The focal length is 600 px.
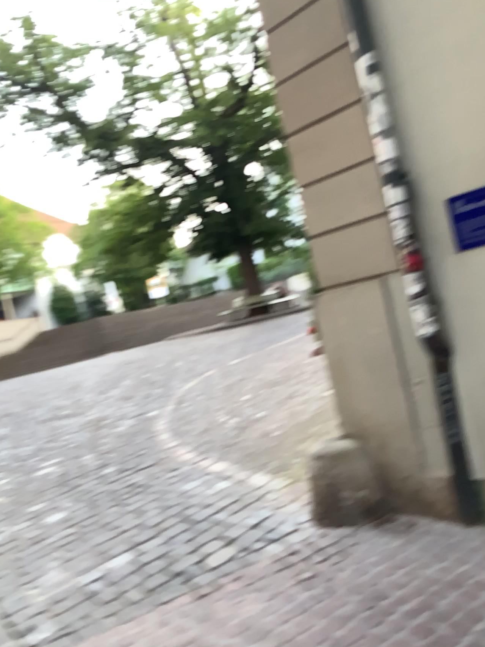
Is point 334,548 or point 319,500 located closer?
point 334,548

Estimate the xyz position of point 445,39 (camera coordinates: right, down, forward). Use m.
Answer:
(1.00, -1.40, 2.94)

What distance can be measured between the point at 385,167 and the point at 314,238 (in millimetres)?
666

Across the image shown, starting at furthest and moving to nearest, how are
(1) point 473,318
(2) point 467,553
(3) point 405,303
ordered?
(3) point 405,303 → (1) point 473,318 → (2) point 467,553

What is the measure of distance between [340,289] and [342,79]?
1197 mm

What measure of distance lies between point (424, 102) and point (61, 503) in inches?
156

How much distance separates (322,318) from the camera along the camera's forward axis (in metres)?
3.70

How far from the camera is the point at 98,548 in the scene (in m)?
3.79

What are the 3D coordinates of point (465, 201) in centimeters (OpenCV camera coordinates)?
(112, -61, 299)

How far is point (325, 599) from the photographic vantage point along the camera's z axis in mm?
2721

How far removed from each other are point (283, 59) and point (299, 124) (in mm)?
414

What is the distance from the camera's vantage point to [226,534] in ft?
12.0

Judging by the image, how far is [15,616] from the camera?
3101 millimetres

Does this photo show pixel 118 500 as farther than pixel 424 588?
Yes

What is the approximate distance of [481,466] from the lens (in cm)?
314

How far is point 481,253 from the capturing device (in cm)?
298

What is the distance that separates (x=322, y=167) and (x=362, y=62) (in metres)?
0.62

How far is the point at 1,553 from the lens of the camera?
4.02 meters

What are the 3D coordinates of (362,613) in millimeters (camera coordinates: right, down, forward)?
(516, 1248, 2550)

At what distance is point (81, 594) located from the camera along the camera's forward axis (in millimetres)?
3214

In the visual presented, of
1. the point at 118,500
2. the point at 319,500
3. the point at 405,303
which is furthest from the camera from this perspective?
the point at 118,500

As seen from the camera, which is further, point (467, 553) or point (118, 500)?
point (118, 500)

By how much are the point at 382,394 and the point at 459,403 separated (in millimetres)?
467
